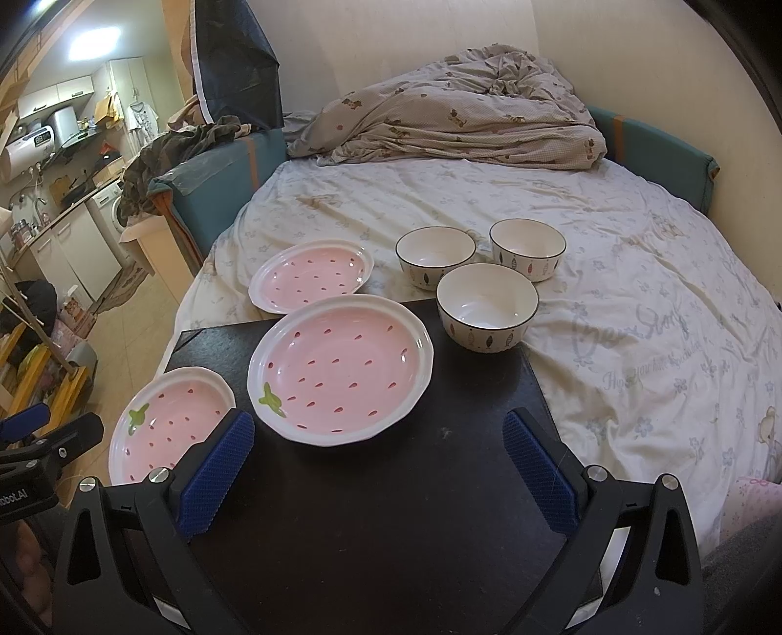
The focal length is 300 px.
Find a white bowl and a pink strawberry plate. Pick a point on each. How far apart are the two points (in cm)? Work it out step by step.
White bowl: at (487, 305), depth ≈ 34.8 cm
Pink strawberry plate: at (340, 369), depth ≈ 33.0 cm
Gap across the image ≈ 18.8 cm
Depth gap = 34.8 - 33.0 = 1.8 cm
Straight-line distance = sqrt(gap across the image^2 + depth gap^2) = sqrt(18.8^2 + 1.8^2) = 18.9 cm
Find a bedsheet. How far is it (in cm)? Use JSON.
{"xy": [628, 301], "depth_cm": 31.5}
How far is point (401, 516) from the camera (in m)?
0.21
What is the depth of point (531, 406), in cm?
26.6
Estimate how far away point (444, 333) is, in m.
0.35
